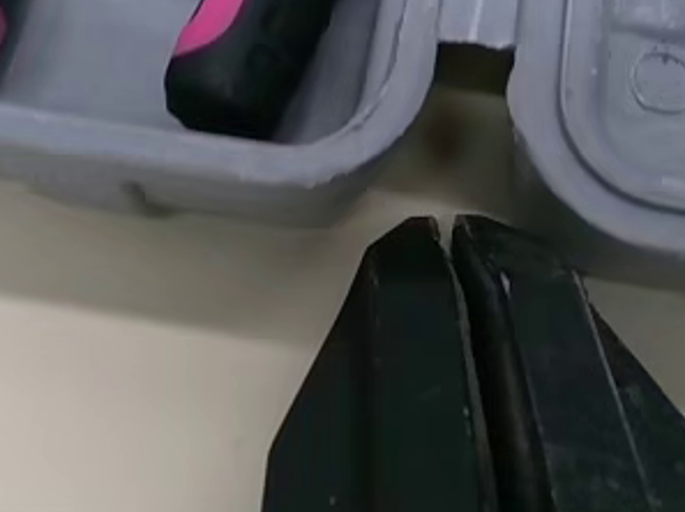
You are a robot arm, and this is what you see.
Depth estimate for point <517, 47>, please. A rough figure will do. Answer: It's roughly 9 centimetres from the lens.
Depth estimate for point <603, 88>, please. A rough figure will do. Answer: It's roughly 10 centimetres from the lens.
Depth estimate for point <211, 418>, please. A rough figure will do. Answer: It's roughly 10 centimetres from the lens.
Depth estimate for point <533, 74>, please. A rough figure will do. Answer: It's roughly 9 centimetres from the lens.
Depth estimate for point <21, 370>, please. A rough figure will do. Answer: It's roughly 10 centimetres from the lens.
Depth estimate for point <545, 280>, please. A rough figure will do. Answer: It's roughly 8 centimetres from the lens.
